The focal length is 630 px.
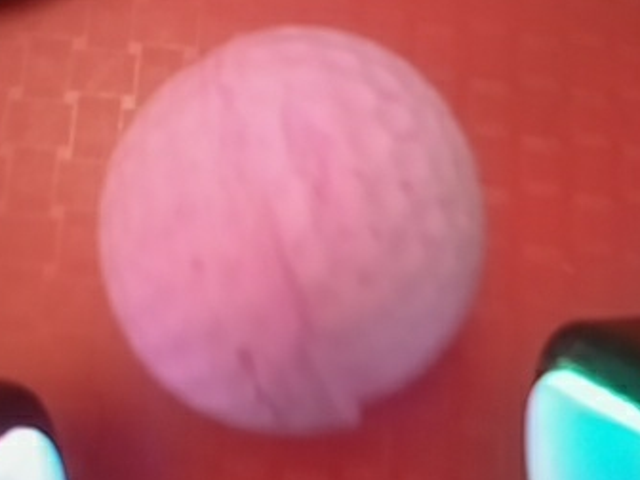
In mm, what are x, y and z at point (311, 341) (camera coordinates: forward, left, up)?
(54, 1, -9)

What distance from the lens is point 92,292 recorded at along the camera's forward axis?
0.086 meters

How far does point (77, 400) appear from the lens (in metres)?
0.084

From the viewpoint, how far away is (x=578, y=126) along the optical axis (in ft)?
0.312

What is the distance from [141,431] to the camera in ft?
0.276

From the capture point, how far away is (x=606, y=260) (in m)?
0.093

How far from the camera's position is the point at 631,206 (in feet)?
0.310

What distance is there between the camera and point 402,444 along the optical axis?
0.286ft

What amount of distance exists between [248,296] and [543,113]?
0.063 m

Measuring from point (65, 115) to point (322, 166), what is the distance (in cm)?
5.3

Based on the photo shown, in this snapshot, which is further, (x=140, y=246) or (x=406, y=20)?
(x=406, y=20)

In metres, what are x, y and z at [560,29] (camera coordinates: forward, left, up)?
(0.097, -0.038, 0.033)

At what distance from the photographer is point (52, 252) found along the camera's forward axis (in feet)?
0.282

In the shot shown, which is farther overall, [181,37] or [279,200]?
[181,37]

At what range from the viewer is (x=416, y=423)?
0.287ft

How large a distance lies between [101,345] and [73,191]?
0.022 meters

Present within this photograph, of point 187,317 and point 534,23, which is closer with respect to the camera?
point 187,317

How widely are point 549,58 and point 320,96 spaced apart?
0.057 m

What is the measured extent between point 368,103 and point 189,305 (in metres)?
0.024

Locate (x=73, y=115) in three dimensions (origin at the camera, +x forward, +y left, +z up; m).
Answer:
(0.089, 0.036, 0.018)

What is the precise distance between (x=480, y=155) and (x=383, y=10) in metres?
0.027
